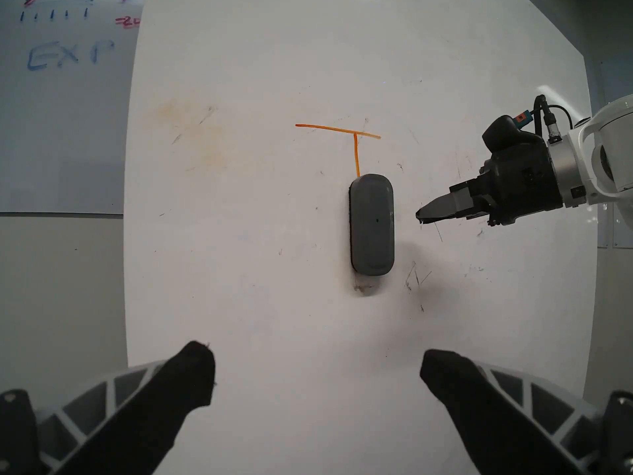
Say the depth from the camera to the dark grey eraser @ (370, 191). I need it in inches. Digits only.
15.2
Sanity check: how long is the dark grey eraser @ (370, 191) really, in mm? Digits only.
124
